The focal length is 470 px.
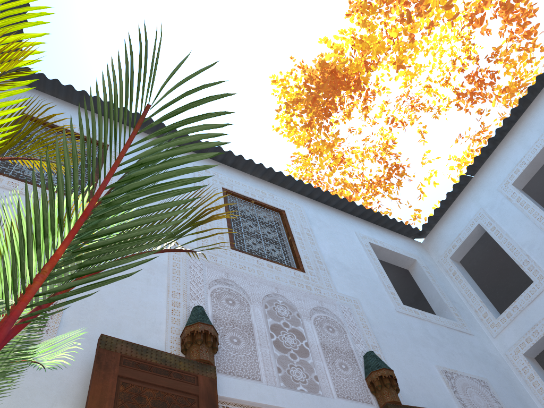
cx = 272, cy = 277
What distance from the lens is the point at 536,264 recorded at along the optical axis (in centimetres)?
412

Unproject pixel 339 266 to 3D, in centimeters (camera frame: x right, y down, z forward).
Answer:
(59, -10, 404)

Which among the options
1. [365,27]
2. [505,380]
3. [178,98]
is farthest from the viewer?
[365,27]

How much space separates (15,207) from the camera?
2655mm

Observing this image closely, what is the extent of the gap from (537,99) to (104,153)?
500 centimetres

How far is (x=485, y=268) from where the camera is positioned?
6.01 metres

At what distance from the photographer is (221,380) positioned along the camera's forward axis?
235 centimetres

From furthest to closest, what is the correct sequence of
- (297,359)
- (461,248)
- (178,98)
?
(461,248) → (297,359) → (178,98)

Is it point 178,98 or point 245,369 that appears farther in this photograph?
point 245,369

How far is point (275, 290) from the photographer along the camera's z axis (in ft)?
10.7

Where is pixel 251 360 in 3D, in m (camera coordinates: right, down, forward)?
(-0.11, 0.46, 2.58)

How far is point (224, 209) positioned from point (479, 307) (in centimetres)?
266

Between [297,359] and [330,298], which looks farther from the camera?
[330,298]

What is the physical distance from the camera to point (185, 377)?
216 centimetres

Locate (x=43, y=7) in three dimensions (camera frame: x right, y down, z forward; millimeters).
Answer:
(-576, -679, 1172)

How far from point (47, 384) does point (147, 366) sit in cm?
41

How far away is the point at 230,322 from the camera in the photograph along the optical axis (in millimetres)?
2749

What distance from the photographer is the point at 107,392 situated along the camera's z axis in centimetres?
186

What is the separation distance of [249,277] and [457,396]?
1.69m

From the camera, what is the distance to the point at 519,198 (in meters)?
4.48

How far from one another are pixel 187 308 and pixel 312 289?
1154 mm

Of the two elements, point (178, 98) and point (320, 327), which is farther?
point (320, 327)

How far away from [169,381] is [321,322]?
139cm
